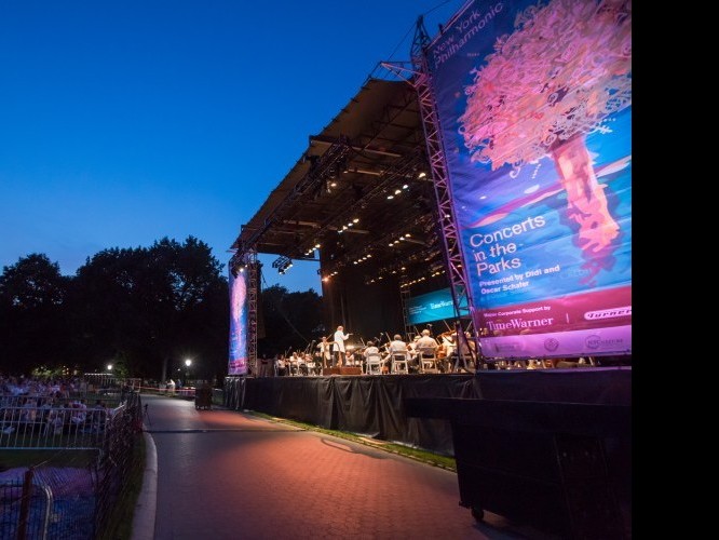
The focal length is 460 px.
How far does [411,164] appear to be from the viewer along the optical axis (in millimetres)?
15414

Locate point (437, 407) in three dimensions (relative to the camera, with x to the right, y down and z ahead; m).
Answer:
(0.84, 1.48, 4.96)

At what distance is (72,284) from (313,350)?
39510 mm

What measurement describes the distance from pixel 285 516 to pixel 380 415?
655 cm

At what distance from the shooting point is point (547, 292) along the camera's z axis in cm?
724

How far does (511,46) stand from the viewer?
807 centimetres

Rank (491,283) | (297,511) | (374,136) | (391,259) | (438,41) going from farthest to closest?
(391,259), (374,136), (438,41), (491,283), (297,511)

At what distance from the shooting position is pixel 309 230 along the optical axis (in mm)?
24594

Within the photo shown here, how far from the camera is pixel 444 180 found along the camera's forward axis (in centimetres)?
947

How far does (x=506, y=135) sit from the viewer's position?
795 cm

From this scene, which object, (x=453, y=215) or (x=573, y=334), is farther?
(x=453, y=215)

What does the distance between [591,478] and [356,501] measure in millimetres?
3136

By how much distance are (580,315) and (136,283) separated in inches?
1927

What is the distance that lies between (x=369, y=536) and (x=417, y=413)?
133cm

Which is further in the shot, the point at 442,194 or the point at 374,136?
the point at 374,136

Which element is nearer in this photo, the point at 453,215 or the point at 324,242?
the point at 453,215

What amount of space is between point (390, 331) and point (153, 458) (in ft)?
64.3

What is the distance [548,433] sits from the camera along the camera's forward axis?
13.3 ft

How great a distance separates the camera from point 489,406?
448 centimetres

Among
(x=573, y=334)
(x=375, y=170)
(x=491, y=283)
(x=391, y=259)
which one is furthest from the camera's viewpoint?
(x=391, y=259)

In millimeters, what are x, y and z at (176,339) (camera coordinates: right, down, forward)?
(-18953, 7212, 47656)

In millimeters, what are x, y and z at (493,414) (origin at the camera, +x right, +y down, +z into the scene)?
(1288, 1381, 4410)

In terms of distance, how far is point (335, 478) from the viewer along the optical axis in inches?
288
